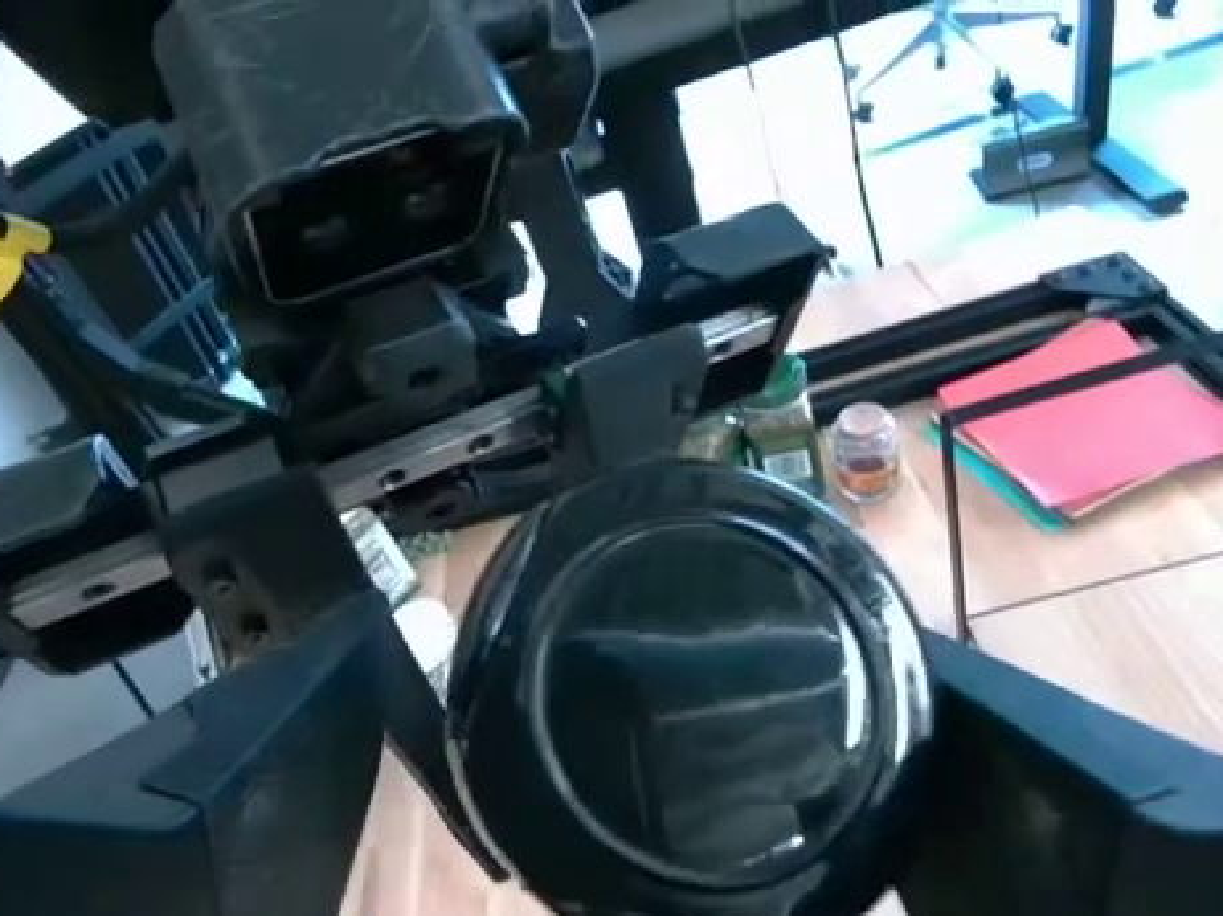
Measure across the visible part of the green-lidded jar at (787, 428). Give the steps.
Real size ≈ 4.3 cm
Edges: (747, 437), (814, 423)
Apparent size = √((814 - 747)² + (437 - 423)²) = 68 px
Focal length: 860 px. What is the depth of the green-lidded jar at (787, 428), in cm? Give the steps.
Distance = focal length × real size / apparent size = 860 × 4.3 / 68 = 54.4 cm
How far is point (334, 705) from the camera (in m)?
0.082
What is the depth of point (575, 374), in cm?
16.4
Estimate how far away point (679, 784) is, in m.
0.075
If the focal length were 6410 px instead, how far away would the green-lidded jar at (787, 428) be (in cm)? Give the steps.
Distance = focal length × real size / apparent size = 6410 × 4.3 / 68 = 405.3 cm
